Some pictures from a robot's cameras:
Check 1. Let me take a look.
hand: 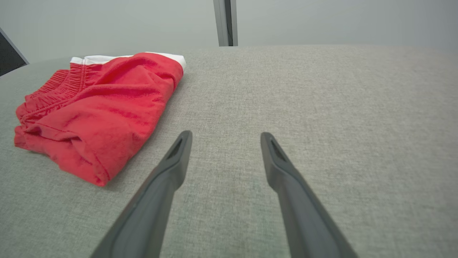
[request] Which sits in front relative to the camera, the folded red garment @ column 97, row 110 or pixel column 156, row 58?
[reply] folded red garment @ column 97, row 110
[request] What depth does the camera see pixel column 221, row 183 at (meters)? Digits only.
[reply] 0.133
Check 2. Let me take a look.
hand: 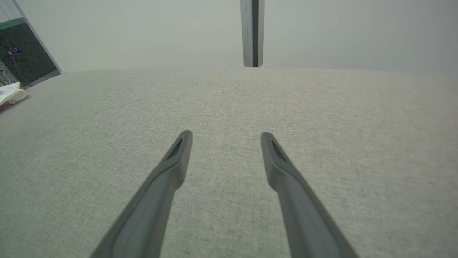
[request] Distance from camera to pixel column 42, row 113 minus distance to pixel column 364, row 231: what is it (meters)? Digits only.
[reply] 0.177
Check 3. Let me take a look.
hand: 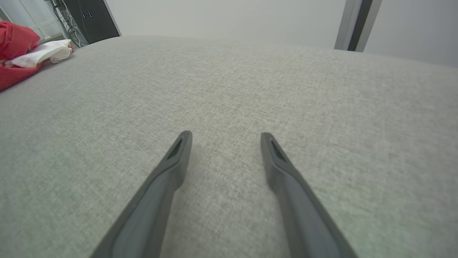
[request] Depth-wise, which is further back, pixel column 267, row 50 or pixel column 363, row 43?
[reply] pixel column 363, row 43
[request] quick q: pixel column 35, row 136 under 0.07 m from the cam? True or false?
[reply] False.
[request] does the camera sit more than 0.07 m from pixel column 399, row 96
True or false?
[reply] True.
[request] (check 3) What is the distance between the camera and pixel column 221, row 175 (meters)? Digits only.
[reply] 0.096
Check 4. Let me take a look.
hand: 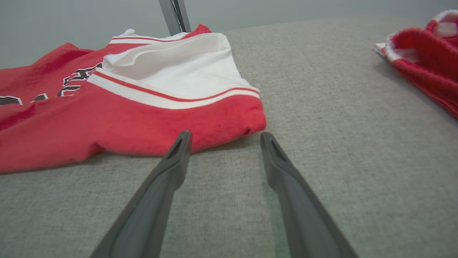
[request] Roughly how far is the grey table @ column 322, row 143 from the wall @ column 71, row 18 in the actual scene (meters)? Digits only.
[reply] 0.764
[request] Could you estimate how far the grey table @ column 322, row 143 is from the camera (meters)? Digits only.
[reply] 0.113
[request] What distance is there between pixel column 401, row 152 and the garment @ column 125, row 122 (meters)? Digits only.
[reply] 0.183
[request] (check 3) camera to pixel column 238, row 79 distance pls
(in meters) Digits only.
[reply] 0.169
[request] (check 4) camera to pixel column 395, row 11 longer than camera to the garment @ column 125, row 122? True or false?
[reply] True.
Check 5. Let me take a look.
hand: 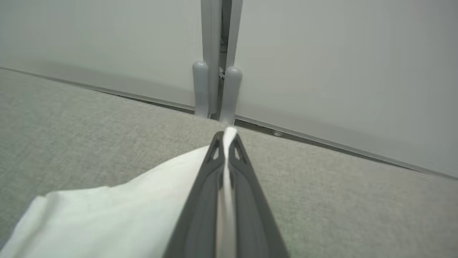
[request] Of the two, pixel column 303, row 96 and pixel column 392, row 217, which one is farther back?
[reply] pixel column 303, row 96
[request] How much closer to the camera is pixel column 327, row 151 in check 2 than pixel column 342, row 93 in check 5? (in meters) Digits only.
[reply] 0.205
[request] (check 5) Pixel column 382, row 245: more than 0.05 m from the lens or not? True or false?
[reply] True.
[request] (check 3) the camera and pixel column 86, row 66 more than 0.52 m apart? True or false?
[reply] False.
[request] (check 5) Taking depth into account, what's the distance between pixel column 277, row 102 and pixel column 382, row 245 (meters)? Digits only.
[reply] 0.329
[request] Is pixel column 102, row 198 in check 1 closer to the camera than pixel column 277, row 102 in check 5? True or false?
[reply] True.
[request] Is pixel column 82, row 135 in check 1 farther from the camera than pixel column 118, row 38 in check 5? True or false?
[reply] False.
